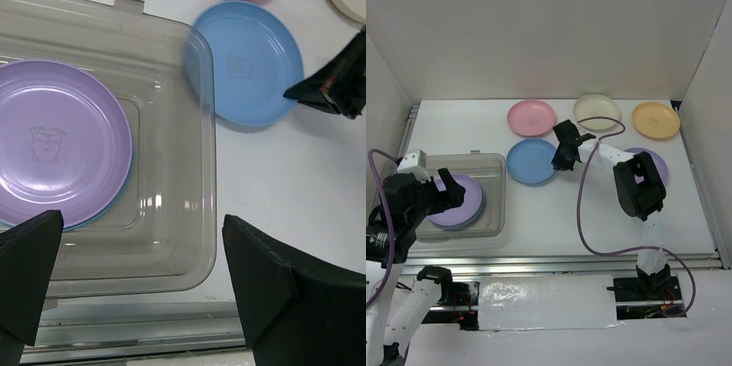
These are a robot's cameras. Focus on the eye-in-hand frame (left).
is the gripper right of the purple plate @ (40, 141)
Yes

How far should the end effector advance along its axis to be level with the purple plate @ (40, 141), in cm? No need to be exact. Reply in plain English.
To be level with the purple plate @ (40, 141), the gripper must still advance 17 cm.

